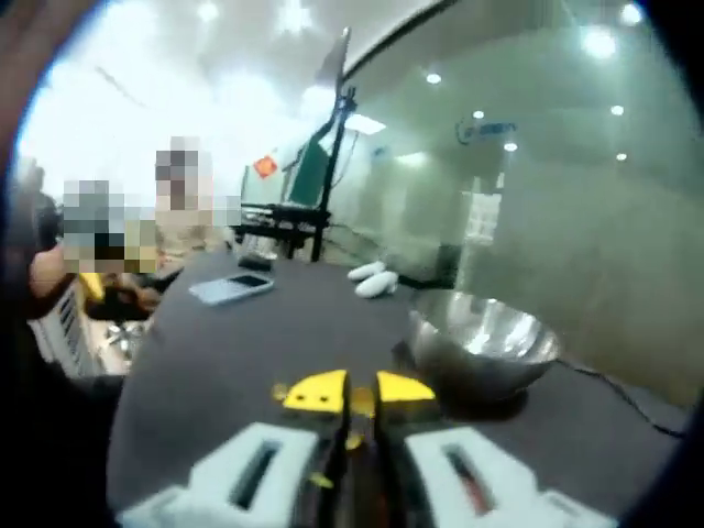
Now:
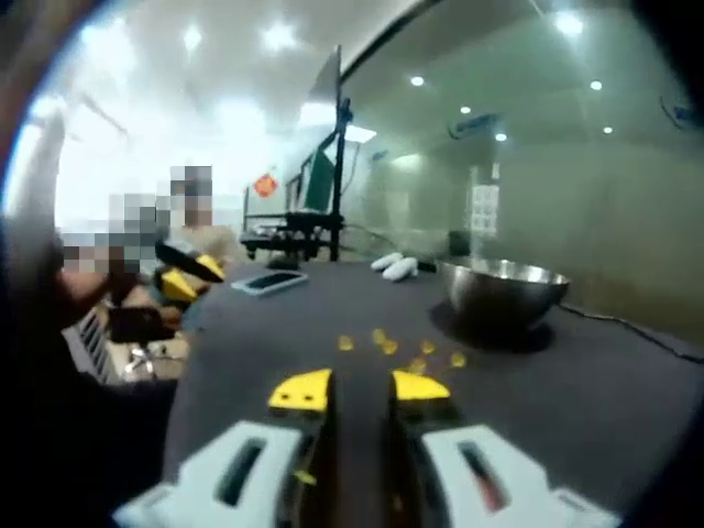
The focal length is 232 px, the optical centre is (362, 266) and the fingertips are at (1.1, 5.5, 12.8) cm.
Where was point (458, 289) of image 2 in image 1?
[420, 350]
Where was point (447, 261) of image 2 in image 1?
[418, 300]
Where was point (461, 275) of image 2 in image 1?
[425, 335]
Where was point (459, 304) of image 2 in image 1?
[420, 364]
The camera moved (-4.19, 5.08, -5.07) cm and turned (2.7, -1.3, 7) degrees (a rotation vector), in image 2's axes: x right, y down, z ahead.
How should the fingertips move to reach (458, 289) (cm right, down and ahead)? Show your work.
Same point in image 1: (420, 350)
Lens distortion: small
Corrected for the turn = (420, 350) rotated by (-2.7, 1.3, -7) degrees = (437, 355)
Shift in y = 355 − 289 = 66 px
Pixels from centre = 355 − 266 = 89 px
Depth = (focal length × move down − pixels from centre × move ahead) / shift = (232 × 5.08 − 89 × (-5.07)) / 66 = (1178.56 − (-451.23)) / 66 = 1629.79 / 66 = 24.7 cm
Right of the camera ≈ 10.9 cm
Down from the camera ≈ 2.6 cm
Offset = (right, down, depth) − fingertips = (10.9, 2.6, 24.7) − (1.1, 5.5, 12.8) = (9.8, -2.9, 11.9) cm
Between the fingers? no
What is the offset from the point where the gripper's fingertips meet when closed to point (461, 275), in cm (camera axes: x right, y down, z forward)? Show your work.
Same point in image 1: (425, 335)
Lens distortion: small
Corrected for the turn = (425, 335) rotated by (-2.7, 1.3, -7) degrees = (440, 339)
Shift in y = 339 − 275 = 64 px
Pixels from centre = 339 − 266 = 73 px
Depth = (focal length × move down − pixels from centre × move ahead) / shift = (232 × 5.08 − 73 × (-5.07)) / 64 = (1178.56 − (-370.11)) / 64 = 1548.67 / 64 = 24.2 cm
Right of the camera ≈ 11.0 cm
Down from the camera ≈ 1.0 cm
Offset = (right, down, depth) − fingertips = (11.0, 1.0, 24.2) − (1.1, 5.5, 12.8) = (9.9, -4.5, 11.4) cm
Between the fingers? no
